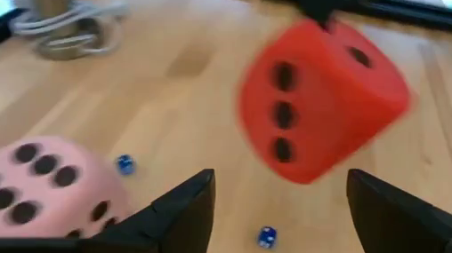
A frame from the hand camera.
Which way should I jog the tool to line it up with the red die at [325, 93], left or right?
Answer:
right
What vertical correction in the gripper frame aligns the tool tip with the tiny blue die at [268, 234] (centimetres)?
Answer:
The up/down offset of the tiny blue die at [268, 234] from the tool axis, in the gripper's own frame, is 12.6 centimetres down.
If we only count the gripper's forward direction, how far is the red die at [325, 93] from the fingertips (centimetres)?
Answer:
6.7 centimetres in the pointing direction.
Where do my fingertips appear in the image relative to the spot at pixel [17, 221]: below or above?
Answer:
In the image, the fingertips are above the spot at pixel [17, 221].
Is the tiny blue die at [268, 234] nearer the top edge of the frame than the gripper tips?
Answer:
No.
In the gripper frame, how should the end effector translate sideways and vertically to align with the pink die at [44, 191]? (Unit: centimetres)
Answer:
To line the gripper up with the pink die at [44, 191] in its own frame, it should move 14.9 centimetres to the left and 4.7 centimetres down.
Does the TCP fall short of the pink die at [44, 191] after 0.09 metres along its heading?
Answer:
no
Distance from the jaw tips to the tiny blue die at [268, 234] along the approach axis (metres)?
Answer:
It's 0.122 metres.
